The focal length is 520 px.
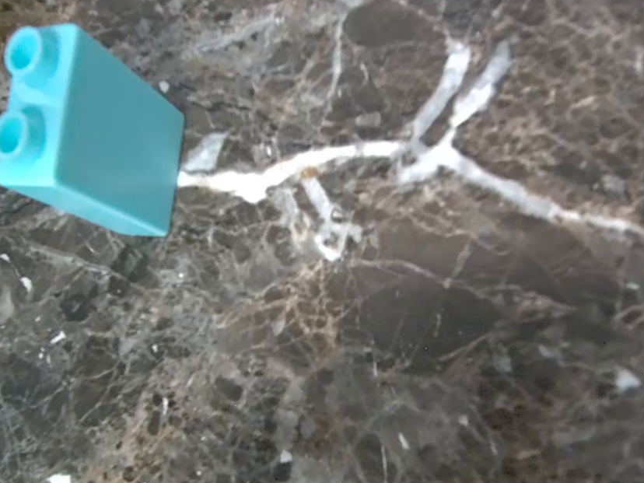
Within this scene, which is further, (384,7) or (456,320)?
(384,7)

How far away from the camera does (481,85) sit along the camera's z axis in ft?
0.401

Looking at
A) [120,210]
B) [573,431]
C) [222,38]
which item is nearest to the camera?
[573,431]

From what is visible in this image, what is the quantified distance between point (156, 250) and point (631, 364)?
11.5cm

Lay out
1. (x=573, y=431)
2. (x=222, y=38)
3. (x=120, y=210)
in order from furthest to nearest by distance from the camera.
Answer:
(x=222, y=38) → (x=120, y=210) → (x=573, y=431)

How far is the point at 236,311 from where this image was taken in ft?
0.427

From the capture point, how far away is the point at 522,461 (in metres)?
0.101

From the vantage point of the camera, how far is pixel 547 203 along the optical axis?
0.111m

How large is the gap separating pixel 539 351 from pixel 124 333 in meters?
0.103

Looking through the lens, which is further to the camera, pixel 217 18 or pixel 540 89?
pixel 217 18

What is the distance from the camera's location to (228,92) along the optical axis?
14.5 cm

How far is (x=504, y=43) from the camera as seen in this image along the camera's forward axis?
0.123m

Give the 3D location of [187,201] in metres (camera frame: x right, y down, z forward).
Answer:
(-0.035, -0.009, 0.142)

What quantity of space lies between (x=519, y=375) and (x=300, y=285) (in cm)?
5.3

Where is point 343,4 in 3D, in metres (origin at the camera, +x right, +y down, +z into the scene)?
(0.006, -0.054, 0.139)

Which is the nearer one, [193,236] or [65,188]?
[65,188]

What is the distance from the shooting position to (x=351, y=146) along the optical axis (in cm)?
13.0

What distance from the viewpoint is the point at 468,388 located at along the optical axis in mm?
108

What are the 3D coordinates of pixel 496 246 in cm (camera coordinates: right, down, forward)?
(3.8, 0.2, 11.3)

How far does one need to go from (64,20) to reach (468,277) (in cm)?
14.3

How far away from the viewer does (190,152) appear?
0.145 meters
